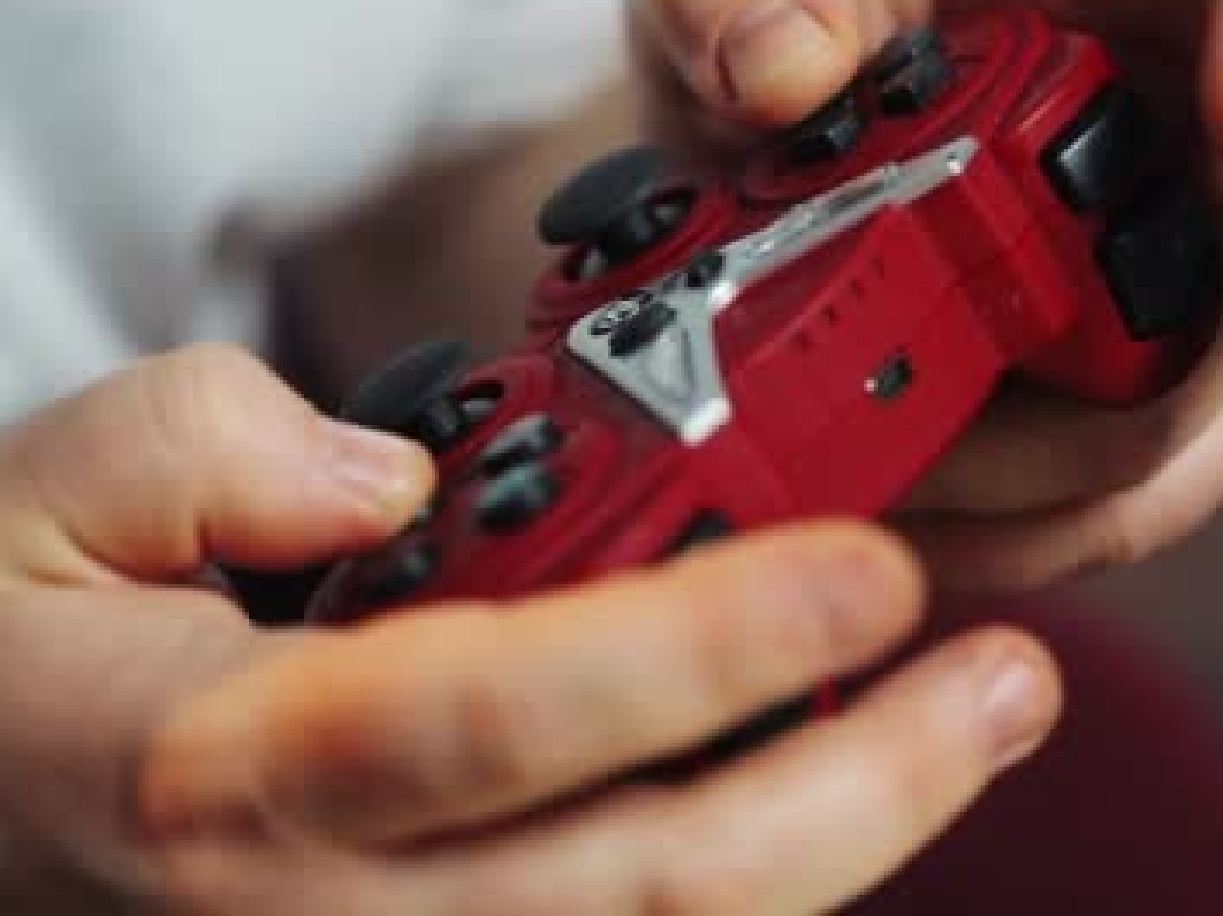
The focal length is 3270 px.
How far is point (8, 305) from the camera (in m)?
0.550
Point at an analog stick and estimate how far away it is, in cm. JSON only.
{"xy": [613, 205], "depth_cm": 45.3}
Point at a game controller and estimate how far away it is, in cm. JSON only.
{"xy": [799, 316], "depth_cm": 39.7}
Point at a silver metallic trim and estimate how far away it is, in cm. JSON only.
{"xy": [744, 264], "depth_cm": 41.7}
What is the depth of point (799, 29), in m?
0.478
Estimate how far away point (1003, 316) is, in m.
0.417
